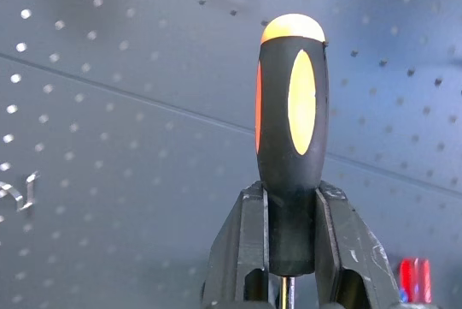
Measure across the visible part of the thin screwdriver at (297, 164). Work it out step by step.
Physical size ≈ 2.2 cm
Endpoints: (259, 164), (323, 164)
Size in pixels = 323 − 259 = 64 px
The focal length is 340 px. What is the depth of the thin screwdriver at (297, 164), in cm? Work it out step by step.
Distance = focal length × physical size / size in pixels = 340 × 2.2 / 64 = 11.7 cm
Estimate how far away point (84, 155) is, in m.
0.279
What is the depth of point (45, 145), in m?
0.276
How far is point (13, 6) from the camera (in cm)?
25.3
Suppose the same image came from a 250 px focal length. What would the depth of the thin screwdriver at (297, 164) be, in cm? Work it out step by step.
Distance = focal length × physical size / size in pixels = 250 × 2.2 / 64 = 8.6 cm
